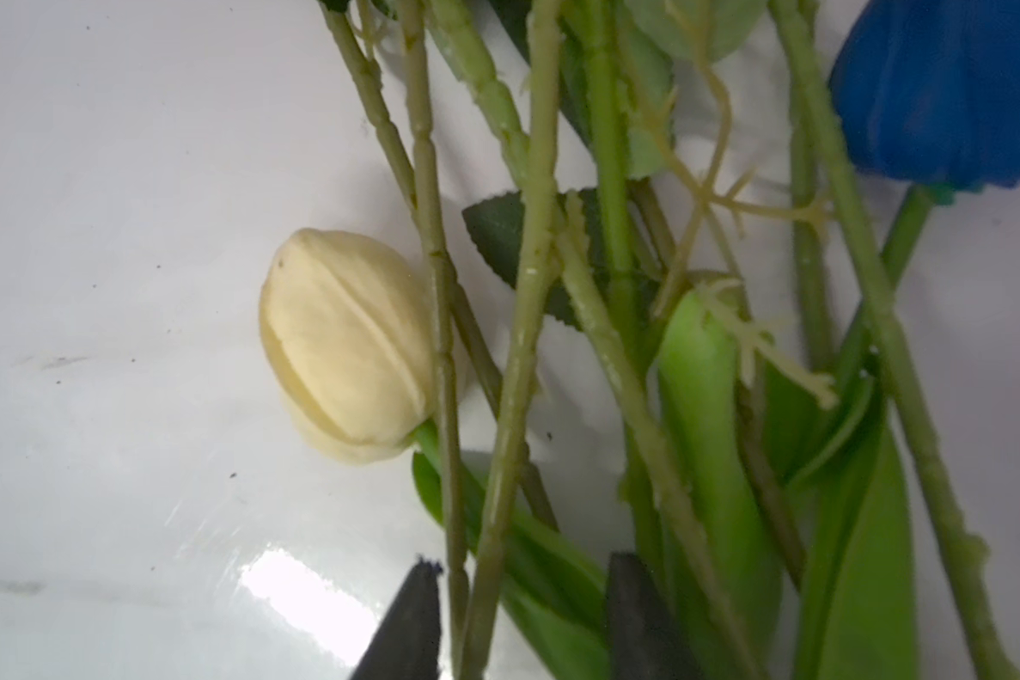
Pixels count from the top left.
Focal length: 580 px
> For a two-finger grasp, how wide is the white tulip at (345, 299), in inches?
1.2 inches
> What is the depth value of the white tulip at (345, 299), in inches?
4.0 inches
